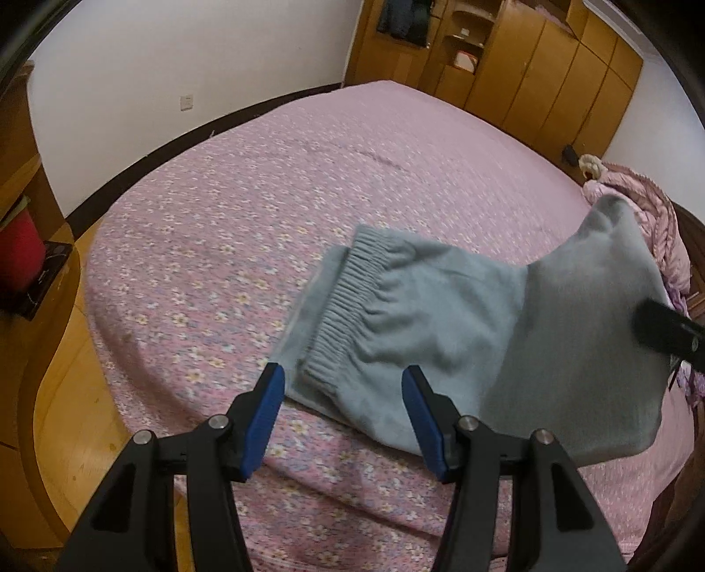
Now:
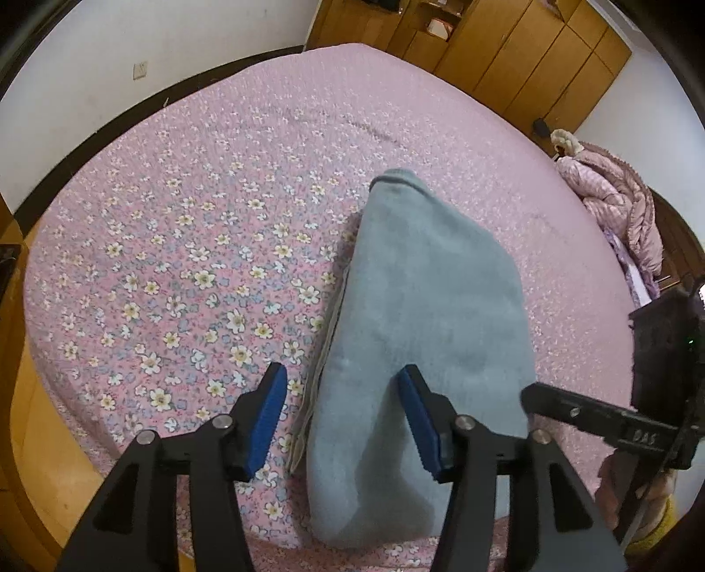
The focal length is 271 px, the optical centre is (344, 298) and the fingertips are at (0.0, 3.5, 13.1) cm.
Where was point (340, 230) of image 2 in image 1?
[332, 226]
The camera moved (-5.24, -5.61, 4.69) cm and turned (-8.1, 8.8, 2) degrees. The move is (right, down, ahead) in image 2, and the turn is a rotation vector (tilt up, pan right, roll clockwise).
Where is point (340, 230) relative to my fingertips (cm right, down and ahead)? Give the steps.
Same point in image 1: (332, 226)
Lens distortion: small
Without the rotation = (332, 226) rotated by (8.1, -8.8, -2) degrees = (285, 182)
Shift in x = 285 - 340 = -55 px
Pixels from centre = 285 - 344 = -59 px
Depth = (focal length * move right - pixels from centre * move ahead) / shift = (271 * (-5.24) - (-59) * 4.69) / (-55) = (-1420.04 - (-276.71)) / (-55) = -1143.33 / (-55) = 20.8 cm
Right of the camera ~ -0.4 cm
Down from the camera ~ -5.4 cm
From the fingertips = (right, down, depth) - fingertips = (-0.4, -5.4, 20.8) - (0.0, 3.5, 13.1) = (-0.4, -8.9, 7.7) cm
Would the fingertips close on that exact spot? no
